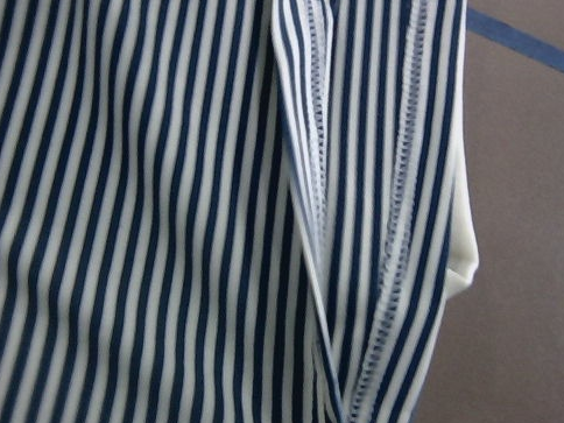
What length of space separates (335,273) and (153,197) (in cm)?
6.2

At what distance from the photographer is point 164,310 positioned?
0.163 meters

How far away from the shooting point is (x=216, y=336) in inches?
6.58

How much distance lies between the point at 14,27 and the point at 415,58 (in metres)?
0.133

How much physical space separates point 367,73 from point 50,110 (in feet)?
0.344

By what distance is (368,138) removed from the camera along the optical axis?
0.184 meters

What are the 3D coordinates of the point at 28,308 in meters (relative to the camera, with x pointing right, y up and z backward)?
(-0.072, -0.027, -0.155)

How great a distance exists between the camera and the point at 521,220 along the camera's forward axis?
8.24 inches

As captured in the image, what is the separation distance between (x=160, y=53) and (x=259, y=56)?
3.2cm

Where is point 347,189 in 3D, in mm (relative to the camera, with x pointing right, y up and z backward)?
(22, 7, -179)

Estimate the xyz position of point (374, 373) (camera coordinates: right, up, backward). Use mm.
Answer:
(29, -51, -170)

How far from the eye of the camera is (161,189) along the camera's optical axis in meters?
0.166

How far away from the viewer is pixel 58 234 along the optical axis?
16.1 cm

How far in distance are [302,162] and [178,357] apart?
71 millimetres

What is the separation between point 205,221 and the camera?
6.56 inches

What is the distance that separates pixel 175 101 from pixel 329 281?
7.5 cm

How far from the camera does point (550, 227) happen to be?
21.2cm

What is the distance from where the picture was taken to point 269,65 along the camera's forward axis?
17.9 centimetres
